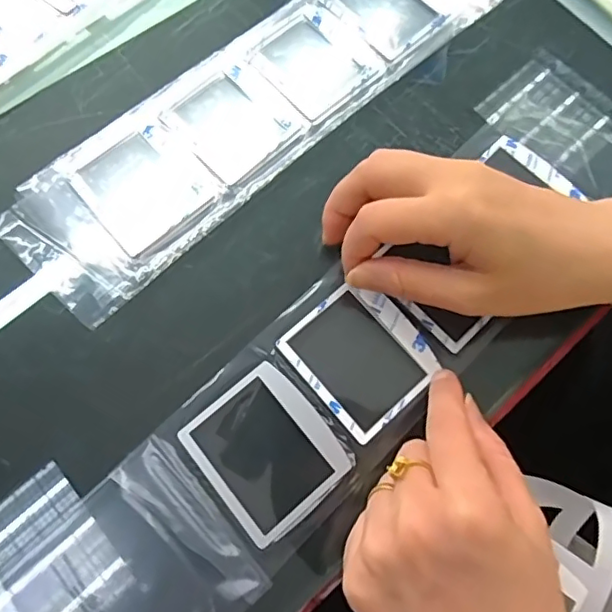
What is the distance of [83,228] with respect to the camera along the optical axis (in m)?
0.297

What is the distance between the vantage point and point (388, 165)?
26.7 cm

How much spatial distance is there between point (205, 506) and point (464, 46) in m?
0.309

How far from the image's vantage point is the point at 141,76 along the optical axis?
1.077ft

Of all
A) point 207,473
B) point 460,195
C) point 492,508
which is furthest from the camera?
point 207,473

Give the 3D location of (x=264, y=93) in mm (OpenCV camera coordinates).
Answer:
(-25, -128, 326)

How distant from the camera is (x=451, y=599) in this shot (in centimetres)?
22.6

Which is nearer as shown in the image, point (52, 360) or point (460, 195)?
point (460, 195)

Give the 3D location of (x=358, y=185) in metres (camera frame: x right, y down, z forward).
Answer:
(0.025, -0.060, 0.275)

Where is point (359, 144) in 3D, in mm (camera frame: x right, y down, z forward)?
(31, -97, 330)

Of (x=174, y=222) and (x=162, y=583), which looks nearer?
(x=162, y=583)

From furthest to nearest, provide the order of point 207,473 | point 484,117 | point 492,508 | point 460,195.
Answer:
point 484,117 → point 207,473 → point 460,195 → point 492,508

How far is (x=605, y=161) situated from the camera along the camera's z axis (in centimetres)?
34.3

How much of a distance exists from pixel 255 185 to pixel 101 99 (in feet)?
0.367

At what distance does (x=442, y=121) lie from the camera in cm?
33.9

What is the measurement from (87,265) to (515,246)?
21.3 centimetres

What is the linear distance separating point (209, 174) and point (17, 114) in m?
0.127

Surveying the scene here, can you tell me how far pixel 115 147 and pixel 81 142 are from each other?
0.072 ft

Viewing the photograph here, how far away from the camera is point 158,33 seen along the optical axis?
0.340m

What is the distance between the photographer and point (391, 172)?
265 mm

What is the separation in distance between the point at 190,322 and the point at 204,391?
0.121 feet

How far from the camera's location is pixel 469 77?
1.142 feet

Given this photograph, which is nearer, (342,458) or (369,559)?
(369,559)
